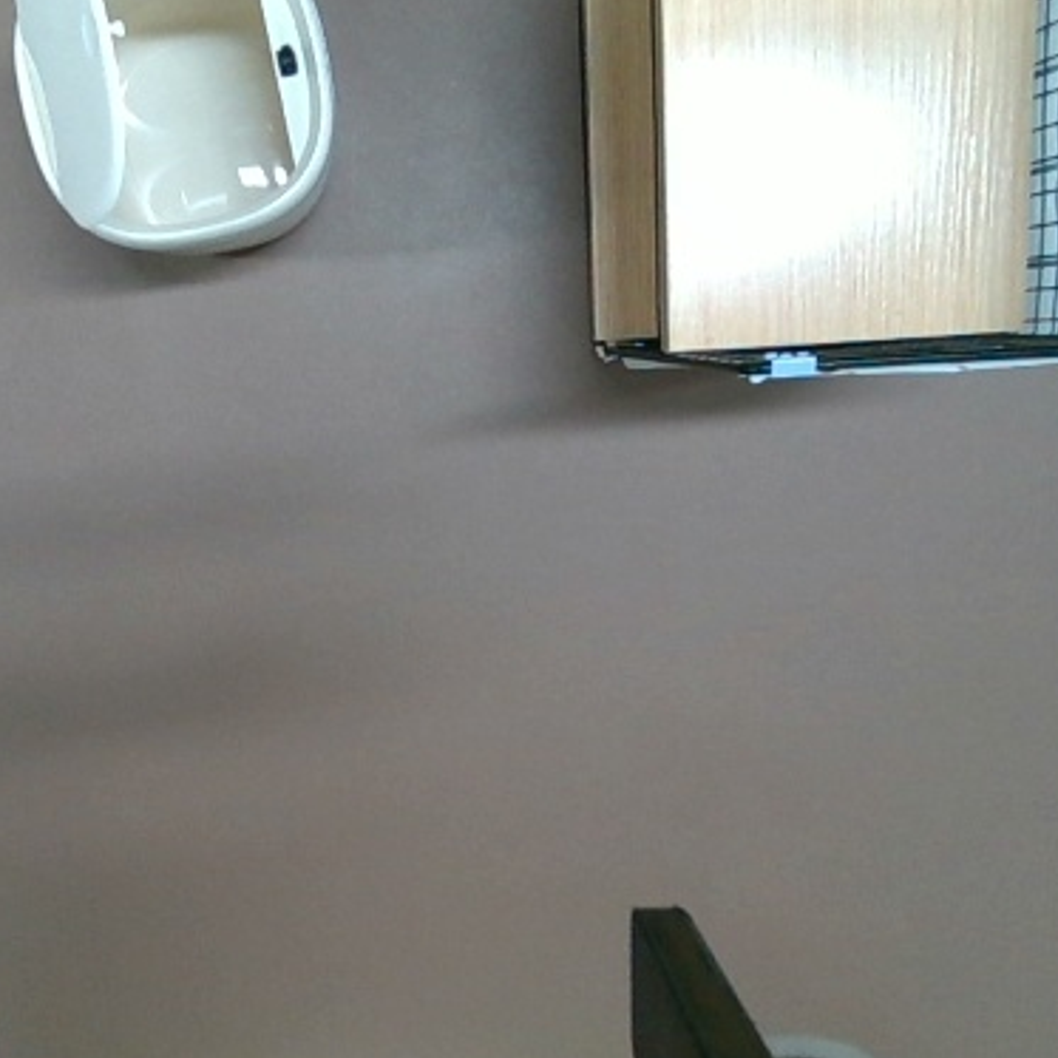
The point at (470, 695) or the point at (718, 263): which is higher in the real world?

the point at (718, 263)

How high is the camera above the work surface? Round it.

roughly 25 in

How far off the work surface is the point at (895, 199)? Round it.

roughly 6 in

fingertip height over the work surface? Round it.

roughly 19 in

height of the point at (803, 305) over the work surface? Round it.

roughly 6 in

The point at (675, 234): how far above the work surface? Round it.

roughly 6 in

